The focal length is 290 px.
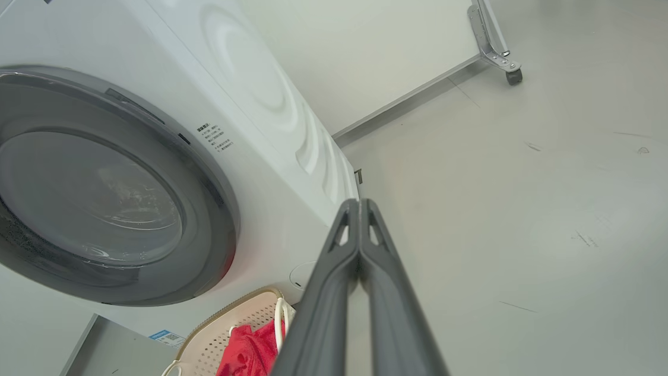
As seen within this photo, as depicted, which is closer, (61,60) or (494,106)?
(61,60)

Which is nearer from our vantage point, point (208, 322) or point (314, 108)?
point (208, 322)

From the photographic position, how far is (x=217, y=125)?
0.417 metres

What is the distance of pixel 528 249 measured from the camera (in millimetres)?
475

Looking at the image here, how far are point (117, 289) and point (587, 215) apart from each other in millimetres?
853

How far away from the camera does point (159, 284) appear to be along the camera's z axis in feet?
1.787

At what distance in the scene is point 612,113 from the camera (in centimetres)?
56.7

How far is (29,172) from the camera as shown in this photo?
45.3cm

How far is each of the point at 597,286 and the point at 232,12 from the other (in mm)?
843

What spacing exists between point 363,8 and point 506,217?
660 mm

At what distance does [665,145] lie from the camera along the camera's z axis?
0.458m

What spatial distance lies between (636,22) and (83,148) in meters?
1.224

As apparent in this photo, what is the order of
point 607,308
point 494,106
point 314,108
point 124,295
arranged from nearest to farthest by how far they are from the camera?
point 607,308 → point 124,295 → point 494,106 → point 314,108

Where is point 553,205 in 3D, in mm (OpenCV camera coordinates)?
(398, 31, 506)

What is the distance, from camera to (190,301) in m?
0.613

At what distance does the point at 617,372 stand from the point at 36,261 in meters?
0.892

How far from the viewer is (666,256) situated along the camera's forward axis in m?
0.358

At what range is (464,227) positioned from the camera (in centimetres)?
58.1

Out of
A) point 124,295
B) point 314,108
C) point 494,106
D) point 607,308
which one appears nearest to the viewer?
point 607,308

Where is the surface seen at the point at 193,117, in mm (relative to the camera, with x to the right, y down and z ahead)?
(-191, -95, 410)

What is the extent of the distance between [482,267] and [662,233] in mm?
254

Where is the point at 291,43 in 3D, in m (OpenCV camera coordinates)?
(-0.122, -0.414, 0.866)
